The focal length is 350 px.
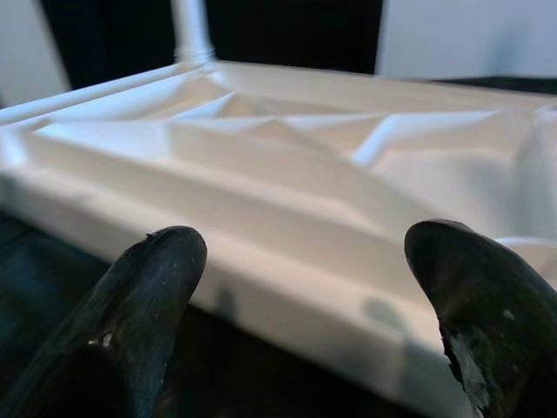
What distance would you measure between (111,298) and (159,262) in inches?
0.54

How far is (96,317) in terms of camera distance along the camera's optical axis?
0.197ft

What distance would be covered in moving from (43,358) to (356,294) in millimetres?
95

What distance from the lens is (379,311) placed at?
0.12 meters

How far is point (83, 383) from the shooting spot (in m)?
0.06

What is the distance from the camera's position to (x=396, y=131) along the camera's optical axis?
24.5 cm

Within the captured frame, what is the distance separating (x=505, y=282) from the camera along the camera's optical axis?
0.07m

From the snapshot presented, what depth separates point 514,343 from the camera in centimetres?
6.1

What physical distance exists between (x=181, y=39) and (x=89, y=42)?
1.830 ft

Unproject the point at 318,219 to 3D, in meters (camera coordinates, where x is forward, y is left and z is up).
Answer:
(0.145, -0.017, -0.006)

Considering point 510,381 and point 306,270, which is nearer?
point 510,381

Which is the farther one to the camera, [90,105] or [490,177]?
[90,105]

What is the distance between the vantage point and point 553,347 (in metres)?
0.06

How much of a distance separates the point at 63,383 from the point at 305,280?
0.293 ft

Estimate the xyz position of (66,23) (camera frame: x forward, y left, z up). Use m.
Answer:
(0.807, 0.489, 0.419)

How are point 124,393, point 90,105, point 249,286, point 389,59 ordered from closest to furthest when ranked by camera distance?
point 124,393, point 249,286, point 90,105, point 389,59

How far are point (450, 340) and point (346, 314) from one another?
0.04 metres

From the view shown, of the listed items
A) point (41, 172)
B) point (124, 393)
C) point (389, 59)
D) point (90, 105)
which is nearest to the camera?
point (124, 393)

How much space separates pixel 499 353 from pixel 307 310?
0.07 meters

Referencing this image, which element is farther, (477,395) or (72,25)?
(72,25)

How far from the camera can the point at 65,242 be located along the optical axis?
201 millimetres

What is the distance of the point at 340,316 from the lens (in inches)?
4.74

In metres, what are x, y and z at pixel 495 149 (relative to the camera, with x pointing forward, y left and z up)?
(0.240, -0.149, 0.038)
